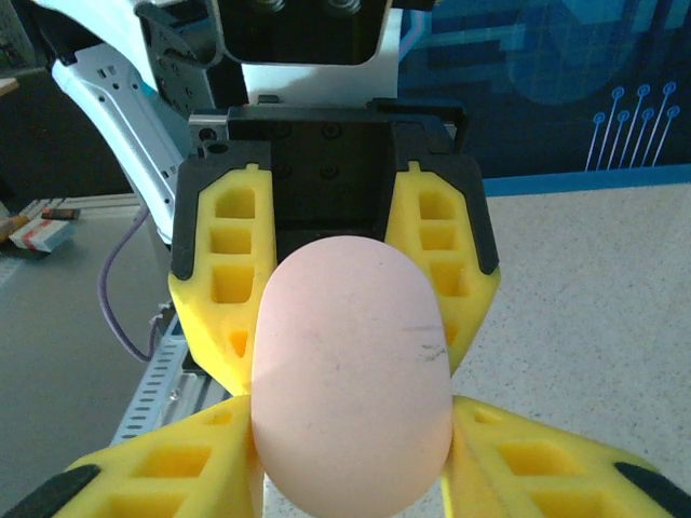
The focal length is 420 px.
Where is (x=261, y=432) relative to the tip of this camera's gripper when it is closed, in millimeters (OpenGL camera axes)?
(-18, 3, 13)

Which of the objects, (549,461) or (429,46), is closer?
(549,461)

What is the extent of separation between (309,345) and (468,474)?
37 mm

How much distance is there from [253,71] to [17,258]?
81.6 cm

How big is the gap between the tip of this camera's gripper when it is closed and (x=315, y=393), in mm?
16

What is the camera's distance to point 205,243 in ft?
0.356

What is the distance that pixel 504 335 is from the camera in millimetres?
493

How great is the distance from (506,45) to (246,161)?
64.5cm

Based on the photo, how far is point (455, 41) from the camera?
0.630 m

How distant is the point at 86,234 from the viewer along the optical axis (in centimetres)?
77.2

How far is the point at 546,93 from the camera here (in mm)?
668

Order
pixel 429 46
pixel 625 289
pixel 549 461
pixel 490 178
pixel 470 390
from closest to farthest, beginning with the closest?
pixel 549 461, pixel 470 390, pixel 625 289, pixel 429 46, pixel 490 178

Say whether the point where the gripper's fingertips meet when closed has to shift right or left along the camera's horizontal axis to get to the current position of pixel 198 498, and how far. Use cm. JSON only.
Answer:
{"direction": "left", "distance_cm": 2.1}

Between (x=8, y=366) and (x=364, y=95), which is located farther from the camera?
(x=8, y=366)

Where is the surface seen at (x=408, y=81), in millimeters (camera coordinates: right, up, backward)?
(98, 291, -673)

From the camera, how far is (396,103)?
5.90 inches

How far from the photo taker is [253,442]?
78mm

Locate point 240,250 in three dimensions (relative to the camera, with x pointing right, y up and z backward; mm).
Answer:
(-29, 3, -115)

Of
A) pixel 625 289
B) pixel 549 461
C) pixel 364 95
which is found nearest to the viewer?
pixel 549 461

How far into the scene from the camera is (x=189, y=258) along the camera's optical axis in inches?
4.18

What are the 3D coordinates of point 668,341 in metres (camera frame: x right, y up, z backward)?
(0.353, -0.086, -0.459)

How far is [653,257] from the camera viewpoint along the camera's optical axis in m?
0.557

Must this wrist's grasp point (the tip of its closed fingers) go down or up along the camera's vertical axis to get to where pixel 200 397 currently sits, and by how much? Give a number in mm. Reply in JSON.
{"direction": "down", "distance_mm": 118}

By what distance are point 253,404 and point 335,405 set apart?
0.016 meters

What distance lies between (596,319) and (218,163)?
0.507 metres

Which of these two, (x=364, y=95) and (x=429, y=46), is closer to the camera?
(x=364, y=95)

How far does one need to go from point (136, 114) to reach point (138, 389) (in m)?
0.309
